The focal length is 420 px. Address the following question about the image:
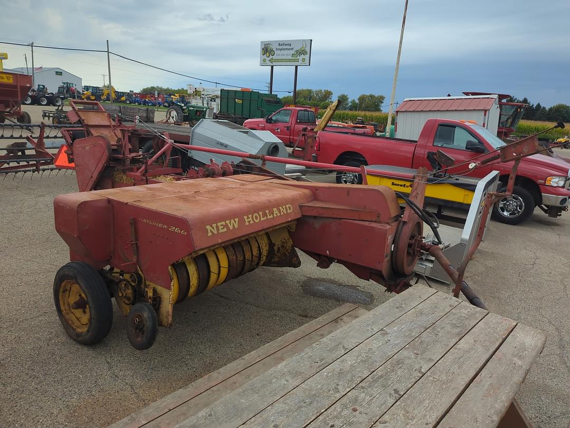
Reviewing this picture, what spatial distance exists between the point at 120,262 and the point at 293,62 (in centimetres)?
3689

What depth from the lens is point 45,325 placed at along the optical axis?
352 centimetres

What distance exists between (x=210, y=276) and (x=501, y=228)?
22.3 feet

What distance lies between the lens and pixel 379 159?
29.1ft

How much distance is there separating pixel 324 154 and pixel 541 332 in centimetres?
781

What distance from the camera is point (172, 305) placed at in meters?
2.70

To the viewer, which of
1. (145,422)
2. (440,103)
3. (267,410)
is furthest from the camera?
(440,103)

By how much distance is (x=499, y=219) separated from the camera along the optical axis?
8453mm

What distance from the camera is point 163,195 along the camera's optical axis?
3.09m

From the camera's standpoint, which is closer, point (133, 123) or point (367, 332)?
point (367, 332)

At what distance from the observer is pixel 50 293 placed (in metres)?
4.10

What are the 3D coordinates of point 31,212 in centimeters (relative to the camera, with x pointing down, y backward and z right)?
(-3, -682, -414)

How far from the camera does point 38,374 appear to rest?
9.50ft

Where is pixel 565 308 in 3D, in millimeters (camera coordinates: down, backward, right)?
(1032, -4547, 3057)

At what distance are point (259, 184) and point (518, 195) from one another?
6567mm

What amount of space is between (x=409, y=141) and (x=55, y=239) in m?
6.81

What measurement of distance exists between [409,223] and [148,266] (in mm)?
1929

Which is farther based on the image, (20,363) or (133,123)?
(133,123)

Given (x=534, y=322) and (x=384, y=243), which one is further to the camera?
(x=534, y=322)

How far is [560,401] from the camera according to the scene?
297cm

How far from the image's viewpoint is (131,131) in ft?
22.2

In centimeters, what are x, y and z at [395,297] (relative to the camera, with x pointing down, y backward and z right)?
(52, -258, 68)

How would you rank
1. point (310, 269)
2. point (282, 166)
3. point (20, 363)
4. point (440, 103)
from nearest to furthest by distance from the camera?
point (20, 363) < point (310, 269) < point (282, 166) < point (440, 103)
